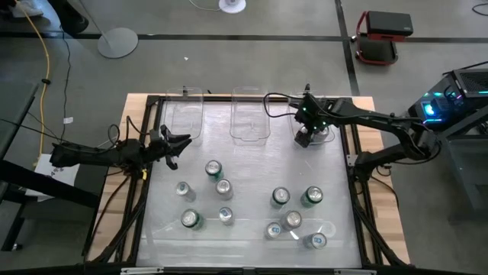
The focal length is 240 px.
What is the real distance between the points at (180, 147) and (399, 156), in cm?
72.2
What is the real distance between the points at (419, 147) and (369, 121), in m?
0.147
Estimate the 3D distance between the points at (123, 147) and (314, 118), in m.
0.659
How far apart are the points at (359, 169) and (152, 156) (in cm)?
75.7
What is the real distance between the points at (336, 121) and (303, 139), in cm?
16.0
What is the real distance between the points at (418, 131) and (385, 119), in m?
0.107
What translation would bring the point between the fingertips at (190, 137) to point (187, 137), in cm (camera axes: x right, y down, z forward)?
-1.2, -0.3, 0.3
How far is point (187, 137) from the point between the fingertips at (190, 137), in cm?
1.4
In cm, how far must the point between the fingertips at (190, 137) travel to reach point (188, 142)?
1.8
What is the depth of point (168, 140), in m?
0.878
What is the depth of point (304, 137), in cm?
90.7
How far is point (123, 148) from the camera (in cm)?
77.8
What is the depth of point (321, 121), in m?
0.840
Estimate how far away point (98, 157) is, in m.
0.844
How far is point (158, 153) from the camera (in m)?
0.845
